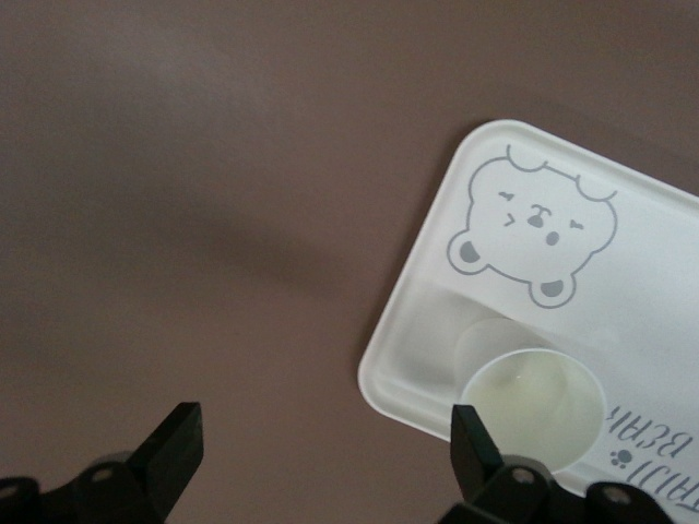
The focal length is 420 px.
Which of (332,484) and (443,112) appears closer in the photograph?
(443,112)

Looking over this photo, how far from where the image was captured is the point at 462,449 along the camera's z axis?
0.133 metres

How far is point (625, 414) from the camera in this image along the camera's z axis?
0.309 m

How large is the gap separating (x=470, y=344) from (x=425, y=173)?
11.9cm

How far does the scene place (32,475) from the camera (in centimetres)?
36.0

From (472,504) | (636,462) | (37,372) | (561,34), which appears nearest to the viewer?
(472,504)

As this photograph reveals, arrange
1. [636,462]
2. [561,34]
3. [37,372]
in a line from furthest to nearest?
1. [37,372]
2. [636,462]
3. [561,34]

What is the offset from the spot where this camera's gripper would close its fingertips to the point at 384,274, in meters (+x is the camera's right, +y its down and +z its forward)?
(0.033, -0.057, 0.139)

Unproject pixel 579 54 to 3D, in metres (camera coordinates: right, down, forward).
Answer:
(0.143, -0.135, 0.266)

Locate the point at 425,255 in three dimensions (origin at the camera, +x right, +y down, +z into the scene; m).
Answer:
(0.050, -0.007, 0.295)

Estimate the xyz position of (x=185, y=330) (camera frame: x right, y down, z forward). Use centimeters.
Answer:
(-12.9, 4.9, 32.4)

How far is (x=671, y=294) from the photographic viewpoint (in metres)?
0.288

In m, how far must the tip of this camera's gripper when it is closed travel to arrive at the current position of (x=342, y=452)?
0.189

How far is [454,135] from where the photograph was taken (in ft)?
0.923

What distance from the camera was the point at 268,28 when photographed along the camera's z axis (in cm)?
27.7

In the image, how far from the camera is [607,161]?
271 millimetres

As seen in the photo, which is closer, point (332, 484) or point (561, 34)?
point (561, 34)

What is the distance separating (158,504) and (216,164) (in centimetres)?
23.0

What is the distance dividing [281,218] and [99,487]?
0.218 m

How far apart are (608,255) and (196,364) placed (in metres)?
0.311

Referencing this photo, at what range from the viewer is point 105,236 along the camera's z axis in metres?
0.314

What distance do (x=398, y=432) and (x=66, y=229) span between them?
29.6 cm

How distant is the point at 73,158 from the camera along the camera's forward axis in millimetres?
304

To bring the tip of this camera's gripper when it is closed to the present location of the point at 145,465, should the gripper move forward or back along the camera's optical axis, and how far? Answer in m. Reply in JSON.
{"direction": "back", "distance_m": 0.050}

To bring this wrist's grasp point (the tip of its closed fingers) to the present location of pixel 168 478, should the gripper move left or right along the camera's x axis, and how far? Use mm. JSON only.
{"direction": "left", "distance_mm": 45}

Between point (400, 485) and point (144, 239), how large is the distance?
27.4 centimetres

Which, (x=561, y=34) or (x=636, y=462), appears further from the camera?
(x=636, y=462)
